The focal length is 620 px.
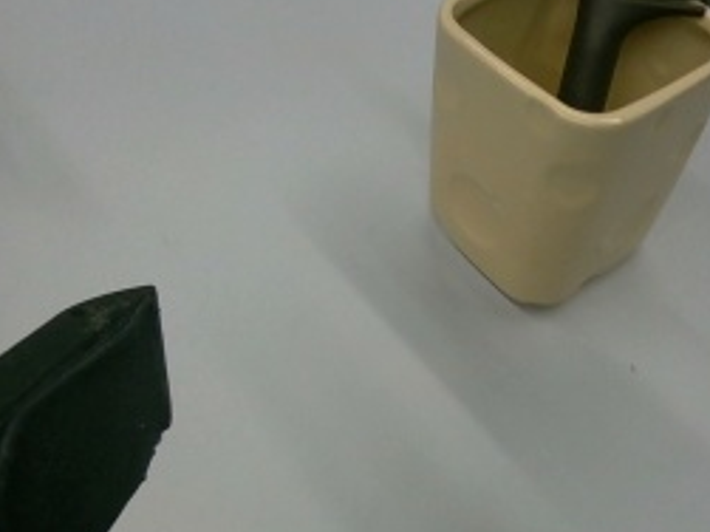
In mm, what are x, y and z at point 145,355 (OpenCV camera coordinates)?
(-26, 11, 81)

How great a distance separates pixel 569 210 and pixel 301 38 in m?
0.242

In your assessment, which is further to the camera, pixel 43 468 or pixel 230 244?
pixel 230 244

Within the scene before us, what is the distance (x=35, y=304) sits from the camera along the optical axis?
0.283 metres

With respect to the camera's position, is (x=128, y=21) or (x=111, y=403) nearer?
(x=111, y=403)

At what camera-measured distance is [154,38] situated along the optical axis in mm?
390

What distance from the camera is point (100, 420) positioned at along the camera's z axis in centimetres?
7.2

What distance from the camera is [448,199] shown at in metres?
0.258

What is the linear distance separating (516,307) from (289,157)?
0.141 m

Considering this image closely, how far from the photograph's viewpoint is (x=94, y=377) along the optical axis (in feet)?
0.232

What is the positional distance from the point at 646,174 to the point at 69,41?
1.142 ft

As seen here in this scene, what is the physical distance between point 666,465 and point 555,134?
0.439 ft

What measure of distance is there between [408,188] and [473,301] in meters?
0.072

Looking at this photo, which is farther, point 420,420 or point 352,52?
point 352,52

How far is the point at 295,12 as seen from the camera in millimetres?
398

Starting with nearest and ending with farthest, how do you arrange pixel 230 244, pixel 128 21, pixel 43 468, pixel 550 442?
pixel 43 468 < pixel 550 442 < pixel 230 244 < pixel 128 21

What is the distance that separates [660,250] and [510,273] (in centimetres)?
8.4

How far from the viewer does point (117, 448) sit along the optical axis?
0.075m

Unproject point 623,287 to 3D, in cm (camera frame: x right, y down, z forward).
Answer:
(12.0, 0.9, 26.5)

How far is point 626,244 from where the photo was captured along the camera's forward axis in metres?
0.252

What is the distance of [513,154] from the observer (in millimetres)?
200

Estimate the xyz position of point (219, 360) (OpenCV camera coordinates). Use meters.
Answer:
(-0.055, 0.039, 0.260)

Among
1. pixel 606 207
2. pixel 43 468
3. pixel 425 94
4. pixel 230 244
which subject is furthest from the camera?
pixel 425 94
